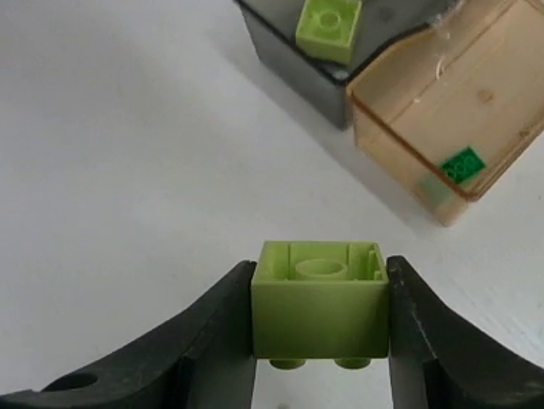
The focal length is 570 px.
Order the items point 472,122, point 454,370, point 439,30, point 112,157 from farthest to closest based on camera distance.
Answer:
point 112,157 → point 472,122 → point 439,30 → point 454,370

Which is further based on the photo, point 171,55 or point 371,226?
point 171,55

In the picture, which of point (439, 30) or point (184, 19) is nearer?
point (439, 30)

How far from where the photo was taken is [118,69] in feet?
1.17

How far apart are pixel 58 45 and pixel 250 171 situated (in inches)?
5.88

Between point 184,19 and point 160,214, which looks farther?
point 184,19

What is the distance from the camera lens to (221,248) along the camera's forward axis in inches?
12.45

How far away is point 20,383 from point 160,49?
20.3cm

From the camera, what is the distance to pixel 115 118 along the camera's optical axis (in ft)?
1.14

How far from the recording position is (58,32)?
1.213ft

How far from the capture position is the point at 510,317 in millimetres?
285

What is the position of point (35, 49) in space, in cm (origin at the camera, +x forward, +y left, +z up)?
(36.8, 14.5, 9.6)

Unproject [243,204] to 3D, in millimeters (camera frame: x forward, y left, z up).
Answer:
(322, 15, 0)

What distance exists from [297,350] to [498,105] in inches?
9.52

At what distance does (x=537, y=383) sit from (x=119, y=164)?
0.30m

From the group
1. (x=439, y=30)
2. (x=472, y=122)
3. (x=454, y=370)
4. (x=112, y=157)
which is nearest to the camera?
(x=454, y=370)

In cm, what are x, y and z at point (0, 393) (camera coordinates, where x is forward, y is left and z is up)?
(31.0, 13.8, -9.7)

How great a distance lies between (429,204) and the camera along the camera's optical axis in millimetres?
294

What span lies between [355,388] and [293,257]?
0.16 m

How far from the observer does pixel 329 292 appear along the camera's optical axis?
0.13 m

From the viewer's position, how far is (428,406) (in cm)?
7.0

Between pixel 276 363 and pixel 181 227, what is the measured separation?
0.20 metres

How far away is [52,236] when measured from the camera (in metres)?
0.33
